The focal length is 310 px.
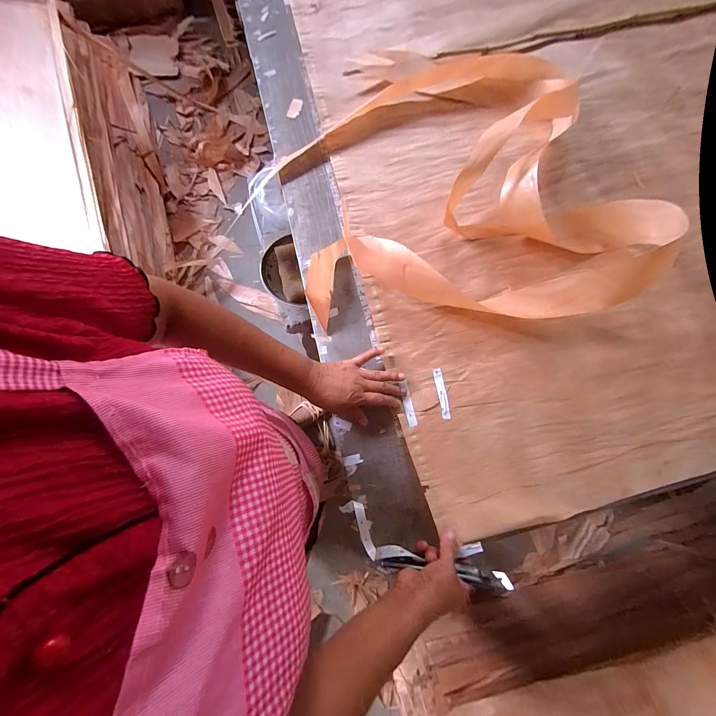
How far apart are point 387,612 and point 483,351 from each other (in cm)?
37.3

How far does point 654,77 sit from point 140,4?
226.3 centimetres

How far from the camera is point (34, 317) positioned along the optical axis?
7.00 inches

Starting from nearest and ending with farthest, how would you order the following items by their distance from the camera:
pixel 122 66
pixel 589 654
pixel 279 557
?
1. pixel 279 557
2. pixel 589 654
3. pixel 122 66

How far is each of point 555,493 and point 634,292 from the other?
316 millimetres

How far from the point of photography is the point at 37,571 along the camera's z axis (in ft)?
0.436

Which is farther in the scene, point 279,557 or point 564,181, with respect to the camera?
point 564,181

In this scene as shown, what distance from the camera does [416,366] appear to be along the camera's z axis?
19.67 inches

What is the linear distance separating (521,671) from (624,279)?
1.073 metres

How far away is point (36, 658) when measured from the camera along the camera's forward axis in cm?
12.3

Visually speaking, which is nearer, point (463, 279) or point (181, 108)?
point (463, 279)

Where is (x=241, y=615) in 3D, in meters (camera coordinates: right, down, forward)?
(-0.072, 0.159, 0.193)

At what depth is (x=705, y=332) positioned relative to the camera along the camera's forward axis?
511mm

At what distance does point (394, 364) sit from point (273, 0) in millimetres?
809

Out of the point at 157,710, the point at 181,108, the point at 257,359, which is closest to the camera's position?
the point at 157,710

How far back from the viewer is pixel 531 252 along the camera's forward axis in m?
0.532

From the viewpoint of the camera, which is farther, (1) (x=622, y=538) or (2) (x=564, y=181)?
(1) (x=622, y=538)

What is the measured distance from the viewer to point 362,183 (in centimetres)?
56.4

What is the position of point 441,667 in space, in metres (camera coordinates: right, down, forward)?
(0.255, 0.939, 0.944)

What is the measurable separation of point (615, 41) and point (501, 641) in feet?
5.084

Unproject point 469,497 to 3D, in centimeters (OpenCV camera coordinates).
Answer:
(16.2, 20.3, 45.2)

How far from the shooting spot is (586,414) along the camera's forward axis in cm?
49.5

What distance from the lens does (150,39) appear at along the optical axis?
1.610 meters
